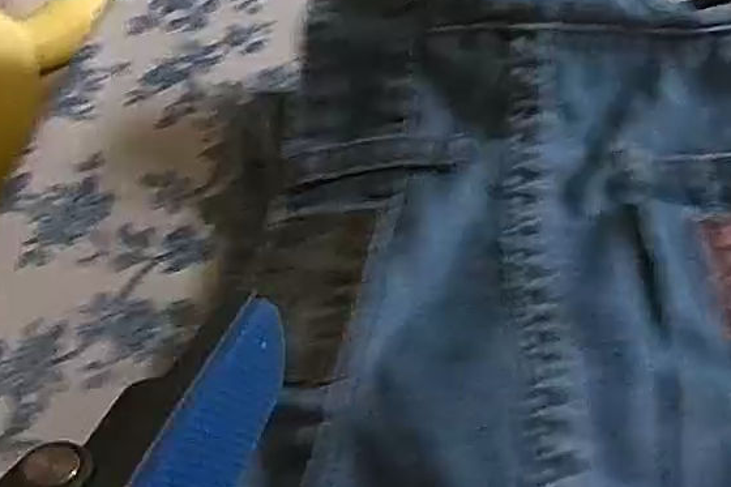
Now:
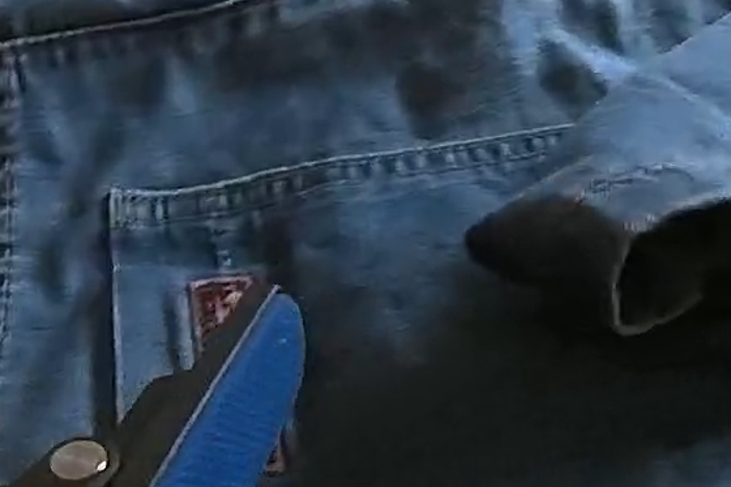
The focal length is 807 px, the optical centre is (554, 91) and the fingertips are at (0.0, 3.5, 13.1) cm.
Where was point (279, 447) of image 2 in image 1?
out of view
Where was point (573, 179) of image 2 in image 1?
out of view
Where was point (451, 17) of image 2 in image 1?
out of view
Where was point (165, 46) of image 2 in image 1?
[662, 51]
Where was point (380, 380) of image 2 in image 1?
out of view
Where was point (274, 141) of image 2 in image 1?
out of view
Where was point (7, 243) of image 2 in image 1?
[538, 171]
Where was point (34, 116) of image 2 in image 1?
[561, 82]
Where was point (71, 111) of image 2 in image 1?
[590, 84]
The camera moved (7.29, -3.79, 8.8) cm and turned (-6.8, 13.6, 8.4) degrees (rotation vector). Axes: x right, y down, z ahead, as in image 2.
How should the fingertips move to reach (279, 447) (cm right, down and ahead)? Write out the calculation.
In image 1: out of view, so can't triangulate
Depth by eye ≈ 14.6 cm
Right of the camera ≈ -5.6 cm
Down from the camera ≈ 7.2 cm
Offset = (right, down, depth) − fingertips = (-5.6, 7.2, 14.6) − (0.0, 3.5, 13.1) = (-5.6, 3.7, 1.5) cm
Between the fingers? no
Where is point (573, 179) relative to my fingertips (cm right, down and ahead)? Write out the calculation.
In image 1: out of view, so can't triangulate
Depth by eye ≈ 17.0 cm
Right of the camera = (x − centre x) × depth ÷ focal length = (573 − 554) × 17.0 ÷ 807 = 0.4 cm
Down from the camera = (y − centre y) × depth ÷ focal length = (179 − 91) × 17.0 ÷ 807 = 1.9 cm
Offset = (right, down, depth) − fingertips = (0.4, 1.9, 17.0) − (0.0, 3.5, 13.1) = (0.4, -1.6, 3.9) cm
Between the fingers? no
